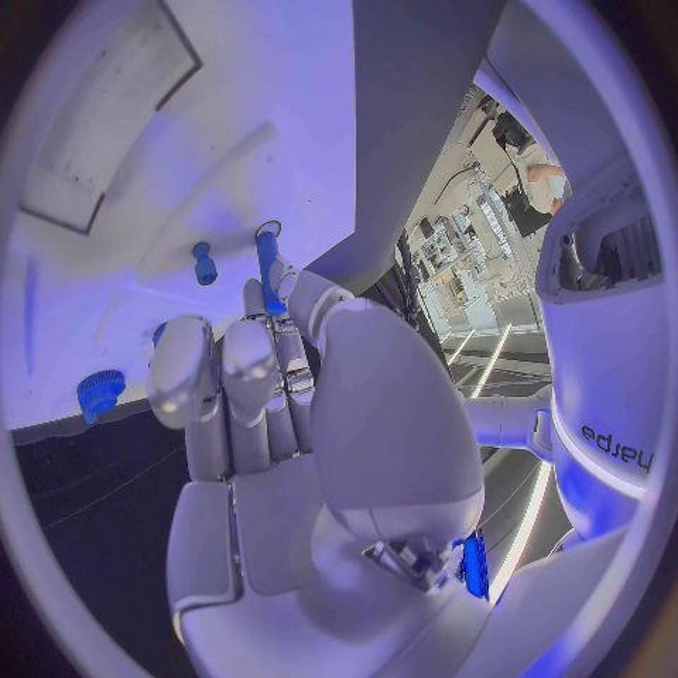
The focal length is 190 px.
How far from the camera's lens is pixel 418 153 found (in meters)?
0.15

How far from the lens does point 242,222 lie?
110 mm

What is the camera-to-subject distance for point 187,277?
0.11 metres

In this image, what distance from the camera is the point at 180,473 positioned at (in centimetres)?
56.5

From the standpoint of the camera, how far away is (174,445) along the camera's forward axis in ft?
1.93

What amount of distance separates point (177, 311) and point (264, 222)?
99 mm

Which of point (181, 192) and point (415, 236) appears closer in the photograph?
point (181, 192)

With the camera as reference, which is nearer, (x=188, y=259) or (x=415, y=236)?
(x=188, y=259)

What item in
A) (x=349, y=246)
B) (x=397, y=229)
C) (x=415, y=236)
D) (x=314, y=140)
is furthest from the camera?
(x=415, y=236)

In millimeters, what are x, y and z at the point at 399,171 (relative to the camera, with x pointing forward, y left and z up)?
(167, -71, 143)

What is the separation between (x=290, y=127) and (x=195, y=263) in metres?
0.09

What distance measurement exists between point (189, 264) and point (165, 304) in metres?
0.04

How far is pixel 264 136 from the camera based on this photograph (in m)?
0.07

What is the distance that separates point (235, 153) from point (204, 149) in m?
0.02

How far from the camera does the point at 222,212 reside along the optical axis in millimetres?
94

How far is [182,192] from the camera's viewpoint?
2.64 inches

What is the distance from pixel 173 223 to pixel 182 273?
39mm

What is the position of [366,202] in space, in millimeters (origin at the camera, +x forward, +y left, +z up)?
(189, -38, 120)

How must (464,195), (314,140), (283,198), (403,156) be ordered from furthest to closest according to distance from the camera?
(464,195), (403,156), (283,198), (314,140)

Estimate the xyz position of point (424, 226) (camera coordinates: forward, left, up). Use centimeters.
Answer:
(248.4, -138.4, 134.4)

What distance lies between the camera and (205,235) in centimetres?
9.7

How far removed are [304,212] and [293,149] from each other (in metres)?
0.06

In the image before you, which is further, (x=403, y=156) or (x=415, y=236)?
(x=415, y=236)
